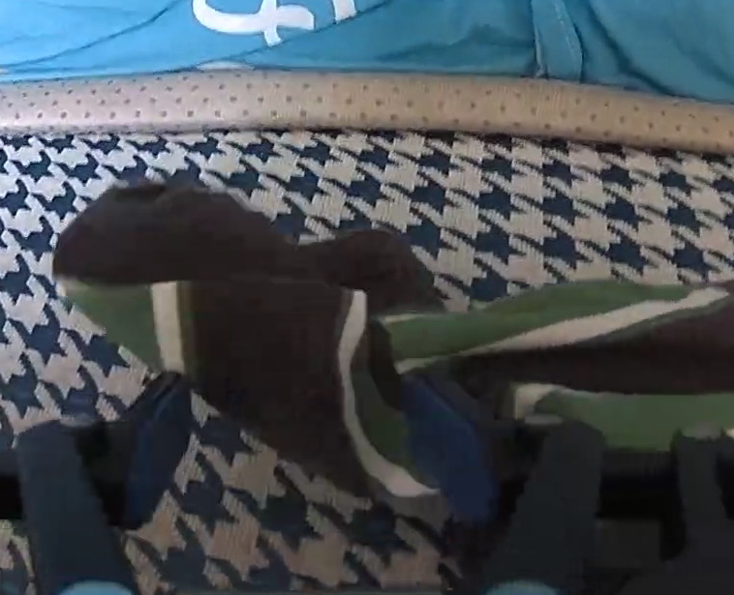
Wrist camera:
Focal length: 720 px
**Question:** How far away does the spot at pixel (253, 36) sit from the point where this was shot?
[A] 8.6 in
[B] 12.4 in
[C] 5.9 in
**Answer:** B

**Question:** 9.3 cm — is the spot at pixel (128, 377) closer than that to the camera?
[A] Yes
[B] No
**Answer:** B

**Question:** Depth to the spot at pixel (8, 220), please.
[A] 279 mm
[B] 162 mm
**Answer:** A

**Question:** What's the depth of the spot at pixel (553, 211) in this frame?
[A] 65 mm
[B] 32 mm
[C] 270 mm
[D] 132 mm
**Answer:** C

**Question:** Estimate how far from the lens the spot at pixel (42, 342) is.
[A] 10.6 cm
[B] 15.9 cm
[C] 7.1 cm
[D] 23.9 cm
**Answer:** D

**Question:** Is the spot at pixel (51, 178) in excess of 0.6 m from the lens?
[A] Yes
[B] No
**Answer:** B

